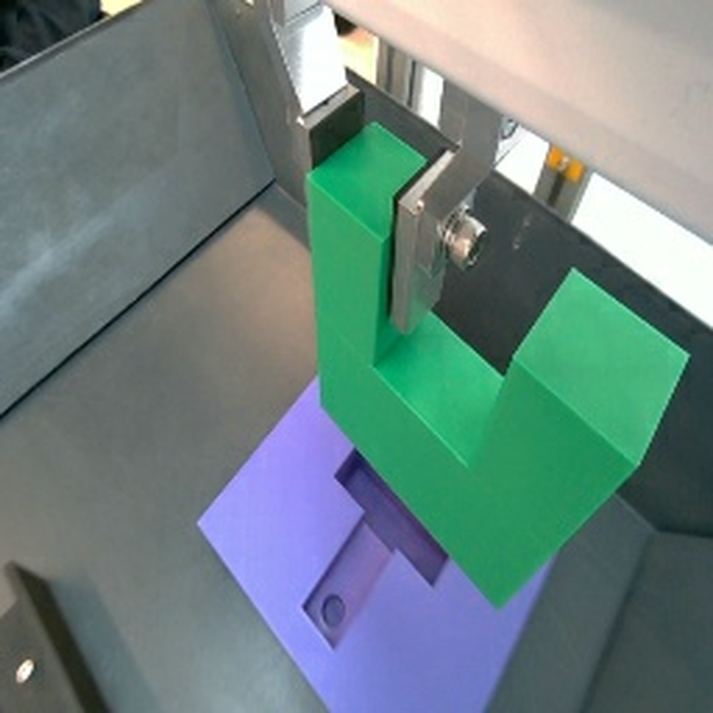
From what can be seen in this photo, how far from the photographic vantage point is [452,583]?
0.336 metres

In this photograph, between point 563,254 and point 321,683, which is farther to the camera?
point 563,254

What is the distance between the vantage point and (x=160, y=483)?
42.3cm

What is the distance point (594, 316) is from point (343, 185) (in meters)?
0.076

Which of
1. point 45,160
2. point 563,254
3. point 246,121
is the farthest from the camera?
point 246,121

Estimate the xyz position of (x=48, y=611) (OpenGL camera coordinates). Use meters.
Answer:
(-0.245, -0.157, -0.352)

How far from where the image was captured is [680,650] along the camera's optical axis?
1.078 feet

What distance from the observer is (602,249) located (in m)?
0.344

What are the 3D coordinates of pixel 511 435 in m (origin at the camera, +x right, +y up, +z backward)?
(0.045, -0.016, -0.119)

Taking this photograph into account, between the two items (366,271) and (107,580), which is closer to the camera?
(366,271)

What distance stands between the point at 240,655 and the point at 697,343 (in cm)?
39.6

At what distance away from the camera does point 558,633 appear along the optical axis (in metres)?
0.370

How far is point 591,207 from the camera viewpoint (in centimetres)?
49.2

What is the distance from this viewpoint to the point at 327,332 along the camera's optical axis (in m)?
0.171

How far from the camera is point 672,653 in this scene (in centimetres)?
33.0

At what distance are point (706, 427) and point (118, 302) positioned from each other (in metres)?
0.572

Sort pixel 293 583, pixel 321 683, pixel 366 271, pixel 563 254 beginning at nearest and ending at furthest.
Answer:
pixel 366 271, pixel 321 683, pixel 293 583, pixel 563 254

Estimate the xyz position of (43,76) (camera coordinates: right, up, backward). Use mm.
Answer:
(-329, 226, -464)

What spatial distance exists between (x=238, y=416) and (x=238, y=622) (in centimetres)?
15.1

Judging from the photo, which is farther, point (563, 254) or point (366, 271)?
point (563, 254)

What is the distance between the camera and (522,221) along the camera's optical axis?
0.379 m

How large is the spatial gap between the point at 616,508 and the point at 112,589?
47.2 cm

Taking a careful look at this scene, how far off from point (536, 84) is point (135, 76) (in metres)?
0.566
